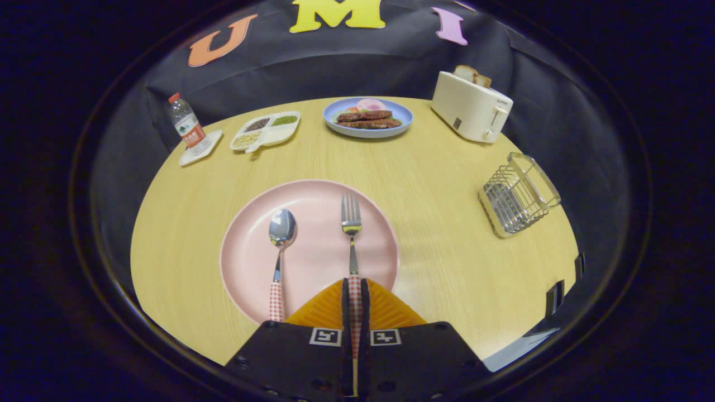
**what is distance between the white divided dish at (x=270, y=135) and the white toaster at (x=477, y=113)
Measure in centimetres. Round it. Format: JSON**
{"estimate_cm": 44}

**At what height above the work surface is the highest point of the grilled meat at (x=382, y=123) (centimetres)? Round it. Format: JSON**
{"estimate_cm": 3}

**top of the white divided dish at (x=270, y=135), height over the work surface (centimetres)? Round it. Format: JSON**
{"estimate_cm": 2}

